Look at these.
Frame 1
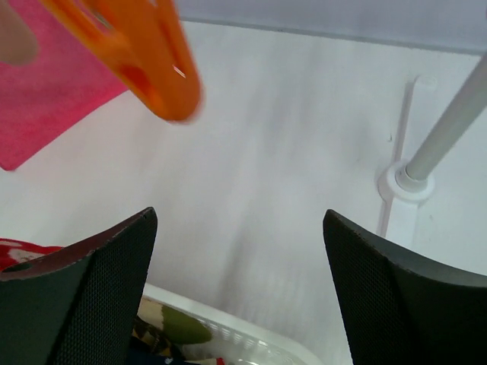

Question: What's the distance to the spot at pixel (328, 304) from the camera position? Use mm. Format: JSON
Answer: {"answer_mm": 316}

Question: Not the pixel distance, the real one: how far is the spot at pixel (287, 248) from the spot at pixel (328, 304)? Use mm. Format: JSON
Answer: {"answer_mm": 74}

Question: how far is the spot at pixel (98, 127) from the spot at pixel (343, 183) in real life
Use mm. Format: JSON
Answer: {"answer_mm": 372}

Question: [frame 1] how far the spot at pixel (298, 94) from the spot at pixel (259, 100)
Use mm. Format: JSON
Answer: {"answer_mm": 61}

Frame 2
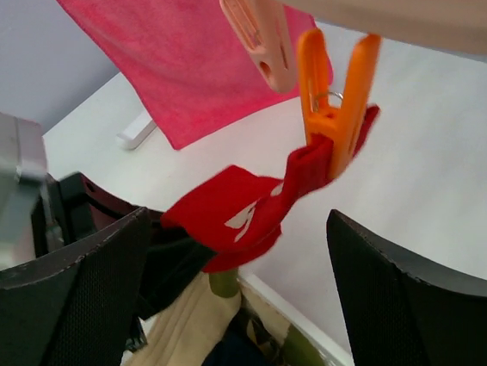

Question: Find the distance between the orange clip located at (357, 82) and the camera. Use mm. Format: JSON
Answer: {"answer_mm": 107}

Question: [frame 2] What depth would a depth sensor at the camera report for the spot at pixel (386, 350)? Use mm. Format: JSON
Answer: {"answer_mm": 88}

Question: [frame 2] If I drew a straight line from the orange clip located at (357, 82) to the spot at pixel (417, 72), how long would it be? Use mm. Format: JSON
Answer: {"answer_mm": 496}

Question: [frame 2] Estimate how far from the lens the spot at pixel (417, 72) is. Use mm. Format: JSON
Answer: {"answer_mm": 521}

